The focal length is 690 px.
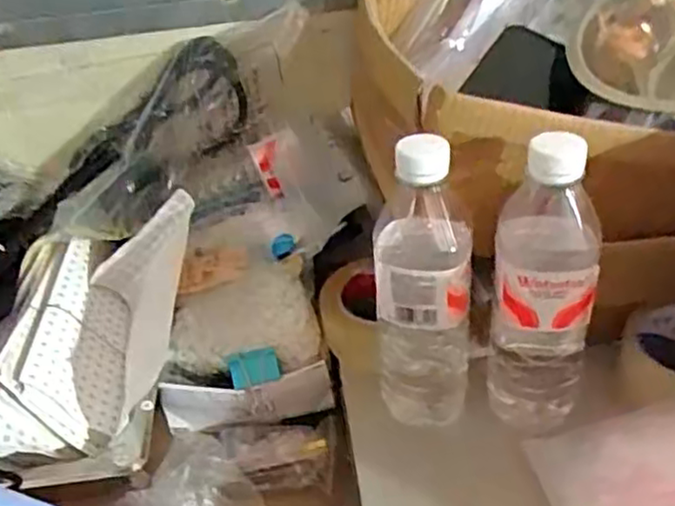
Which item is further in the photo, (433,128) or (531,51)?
(531,51)

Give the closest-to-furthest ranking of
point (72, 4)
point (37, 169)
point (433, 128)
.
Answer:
point (433, 128)
point (72, 4)
point (37, 169)

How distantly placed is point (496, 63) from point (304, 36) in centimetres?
22.9

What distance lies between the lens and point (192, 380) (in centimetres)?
60.9

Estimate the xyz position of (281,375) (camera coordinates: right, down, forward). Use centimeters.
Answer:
(-4.9, 10.7, 59.7)

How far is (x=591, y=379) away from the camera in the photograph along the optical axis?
1.851ft

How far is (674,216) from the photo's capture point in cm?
51.4

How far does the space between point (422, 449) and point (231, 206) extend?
346 mm

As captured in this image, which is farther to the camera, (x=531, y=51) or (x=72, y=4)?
(x=72, y=4)

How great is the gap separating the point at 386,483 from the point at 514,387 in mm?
118

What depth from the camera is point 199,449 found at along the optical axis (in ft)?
1.945

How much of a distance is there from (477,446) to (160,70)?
480mm

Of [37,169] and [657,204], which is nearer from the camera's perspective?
[657,204]

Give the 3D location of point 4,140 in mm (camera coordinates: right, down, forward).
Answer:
(-366, -124, 743)

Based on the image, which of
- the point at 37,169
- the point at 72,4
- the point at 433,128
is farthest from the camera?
the point at 37,169

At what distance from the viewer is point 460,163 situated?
46.4 centimetres

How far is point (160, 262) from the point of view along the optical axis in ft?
2.255

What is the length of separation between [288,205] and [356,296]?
0.140m

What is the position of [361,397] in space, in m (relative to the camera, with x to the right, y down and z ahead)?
(0.020, 0.121, 0.573)

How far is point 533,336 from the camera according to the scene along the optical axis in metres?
0.465

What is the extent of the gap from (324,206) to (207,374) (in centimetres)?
20.9

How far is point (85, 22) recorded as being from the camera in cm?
69.2

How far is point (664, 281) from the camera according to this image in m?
0.517
